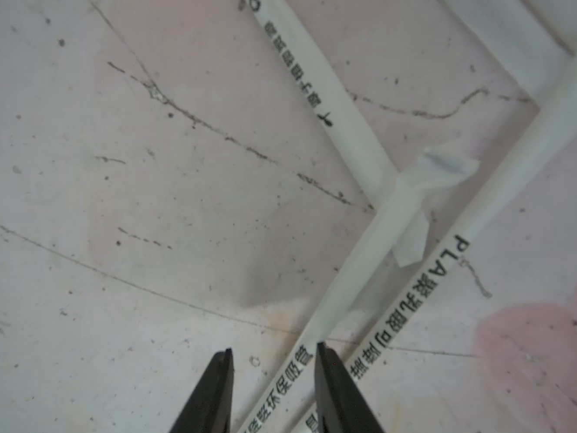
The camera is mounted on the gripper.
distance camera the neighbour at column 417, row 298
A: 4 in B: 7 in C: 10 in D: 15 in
A
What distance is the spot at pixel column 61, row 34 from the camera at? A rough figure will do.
4 in
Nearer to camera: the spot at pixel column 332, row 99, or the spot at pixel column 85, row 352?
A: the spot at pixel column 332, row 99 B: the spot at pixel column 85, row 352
A
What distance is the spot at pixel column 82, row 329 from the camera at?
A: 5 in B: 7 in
A
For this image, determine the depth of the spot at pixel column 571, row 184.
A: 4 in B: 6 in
A
